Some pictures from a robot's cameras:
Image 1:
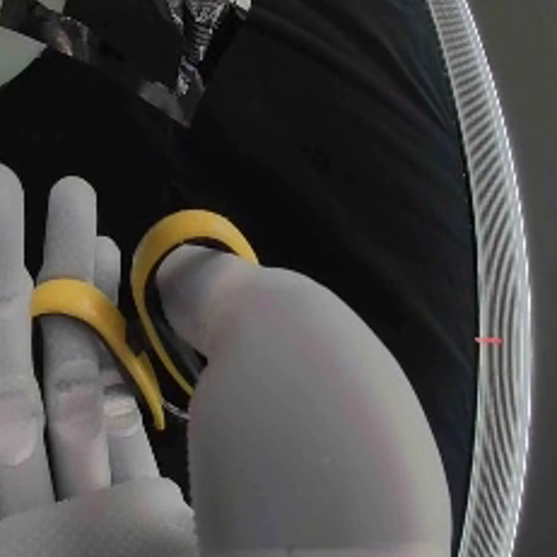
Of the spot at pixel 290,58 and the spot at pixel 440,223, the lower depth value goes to the spot at pixel 290,58.
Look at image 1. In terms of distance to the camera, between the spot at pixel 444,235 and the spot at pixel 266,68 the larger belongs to the spot at pixel 444,235.
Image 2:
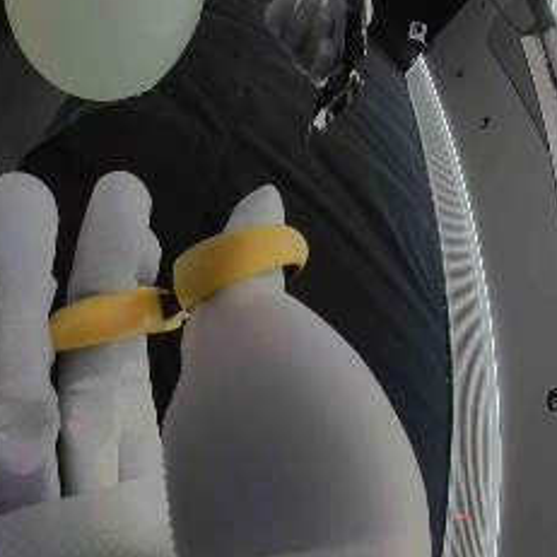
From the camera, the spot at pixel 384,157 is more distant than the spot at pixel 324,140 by 13.7 inches.
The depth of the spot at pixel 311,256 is 46.0 inches.
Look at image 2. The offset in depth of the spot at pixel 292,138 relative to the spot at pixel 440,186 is -27.3 inches.
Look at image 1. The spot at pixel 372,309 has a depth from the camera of 42.6 inches.
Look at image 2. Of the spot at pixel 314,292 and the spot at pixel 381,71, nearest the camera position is the spot at pixel 314,292.
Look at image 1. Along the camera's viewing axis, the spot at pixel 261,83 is 38.1 inches out.
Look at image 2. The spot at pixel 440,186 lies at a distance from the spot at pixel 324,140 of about 39.0 inches.
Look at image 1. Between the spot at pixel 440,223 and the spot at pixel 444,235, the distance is 1.8 inches.
